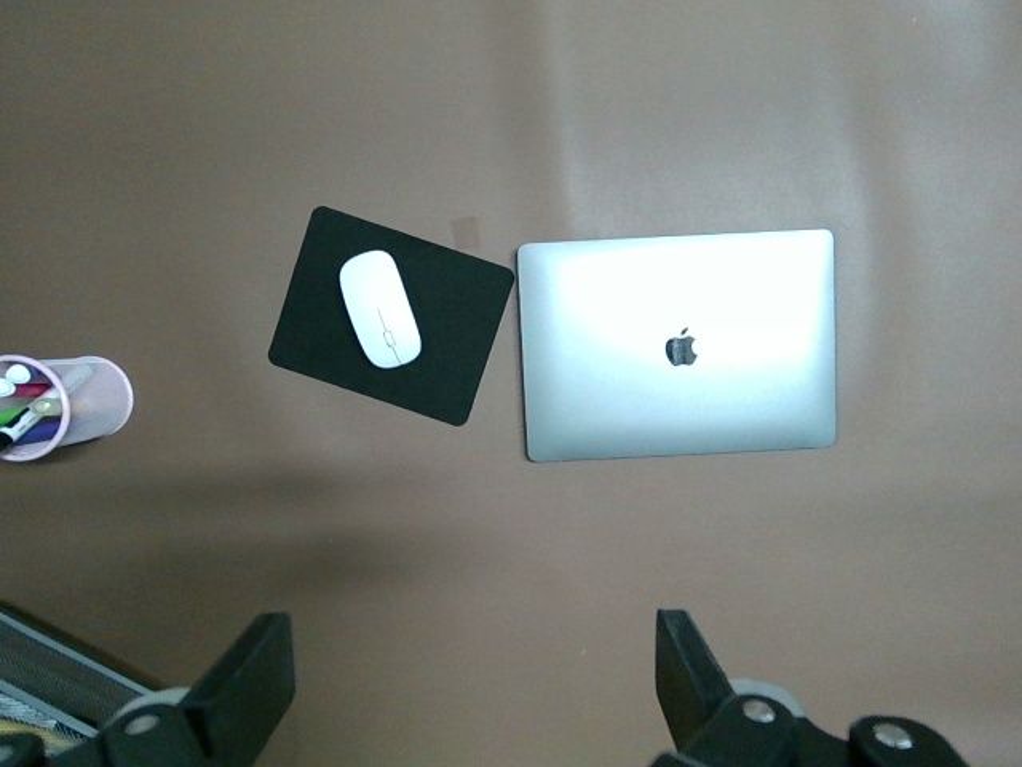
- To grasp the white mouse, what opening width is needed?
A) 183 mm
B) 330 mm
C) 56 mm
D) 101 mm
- C
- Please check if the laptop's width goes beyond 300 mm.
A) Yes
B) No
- B
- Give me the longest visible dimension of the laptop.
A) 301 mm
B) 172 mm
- A
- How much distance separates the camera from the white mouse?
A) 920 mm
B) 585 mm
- B
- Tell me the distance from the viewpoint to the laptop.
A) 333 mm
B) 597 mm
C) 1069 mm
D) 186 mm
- B
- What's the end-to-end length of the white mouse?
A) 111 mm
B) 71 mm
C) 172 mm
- A
